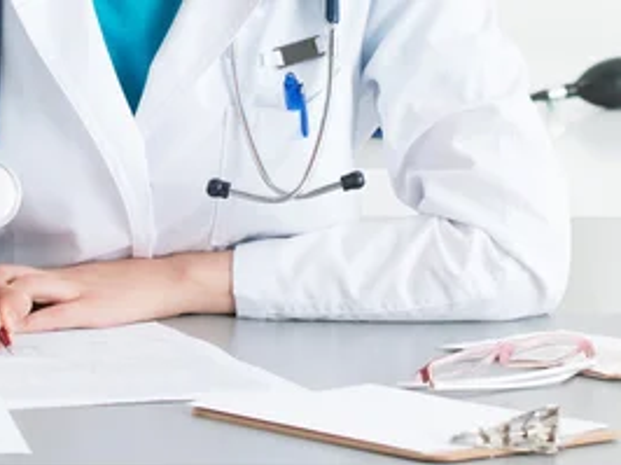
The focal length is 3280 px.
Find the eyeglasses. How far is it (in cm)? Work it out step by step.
Pixel: (510, 363)
Edges: (412, 384), (596, 351)
Size in the image = √((596 - 412)² + (384 - 351)²) = 187 px
Real size ≈ 12.9 cm
Distance = focal length · real size / size in the image = 3280 · 12.9 / 187 = 226.3 cm
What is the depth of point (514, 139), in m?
2.57
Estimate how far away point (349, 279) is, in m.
2.52
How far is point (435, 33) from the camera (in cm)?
261.3
